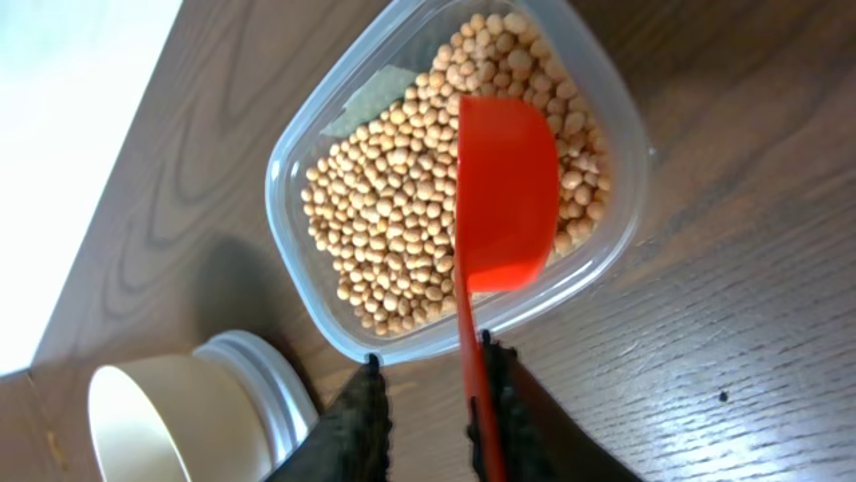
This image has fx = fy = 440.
The fingertips would draw level with the scoop after a forward move of 0.042 m.
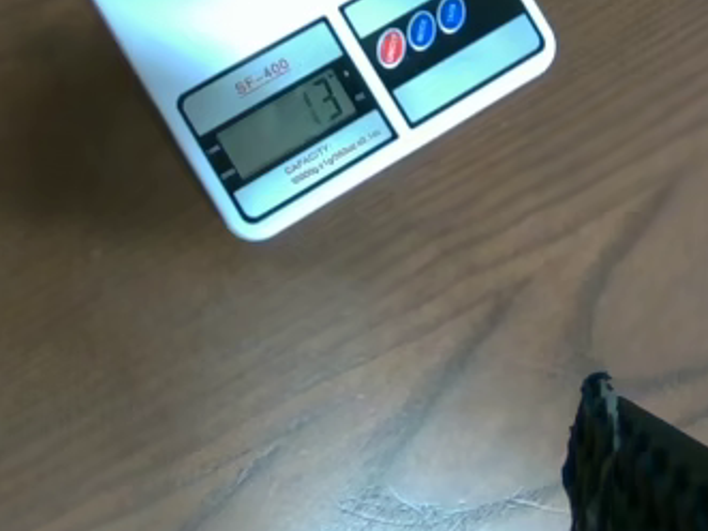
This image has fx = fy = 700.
The fingertips would draw level with the scale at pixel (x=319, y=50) after a forward move of 0.192 m.
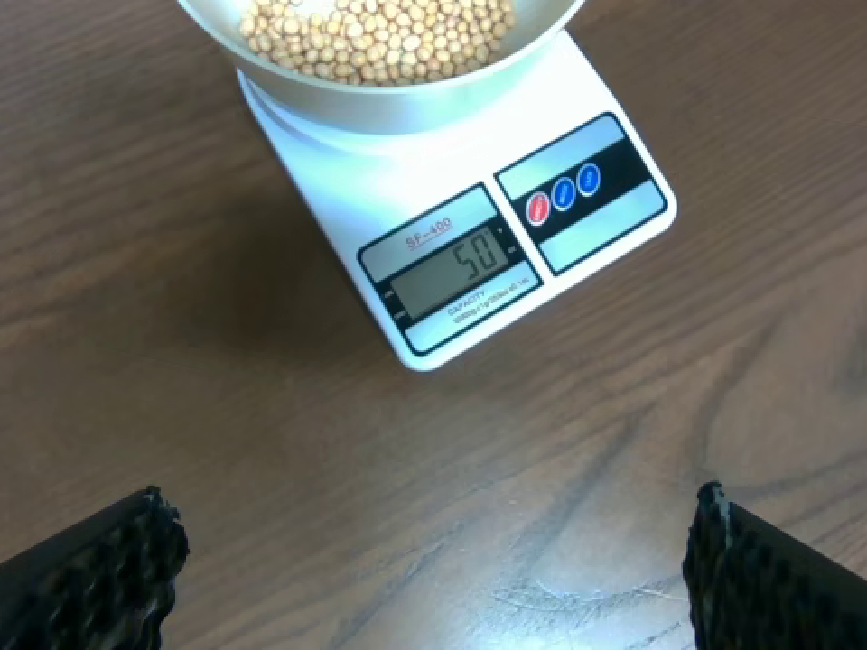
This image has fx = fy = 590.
The fingertips would draw level with the display at pixel (x=474, y=259) after a forward move of 0.185 m.
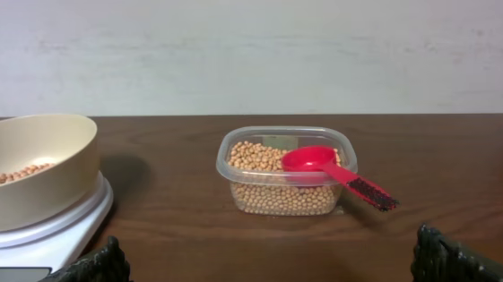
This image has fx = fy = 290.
The fingertips would draw level with the bowl at pixel (x=23, y=141) after a forward move of 0.263 m.
